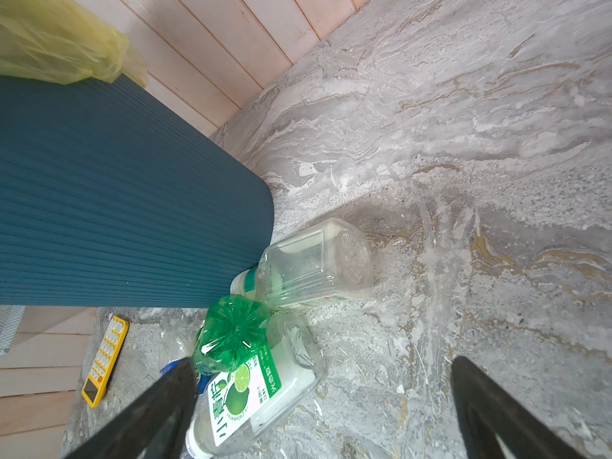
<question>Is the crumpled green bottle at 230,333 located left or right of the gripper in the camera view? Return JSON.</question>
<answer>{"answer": "left"}</answer>
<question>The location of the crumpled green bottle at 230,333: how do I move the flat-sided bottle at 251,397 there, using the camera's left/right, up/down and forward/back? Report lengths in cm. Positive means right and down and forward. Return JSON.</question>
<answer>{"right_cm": -1.1, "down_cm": -6.0, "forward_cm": -1.9}</answer>
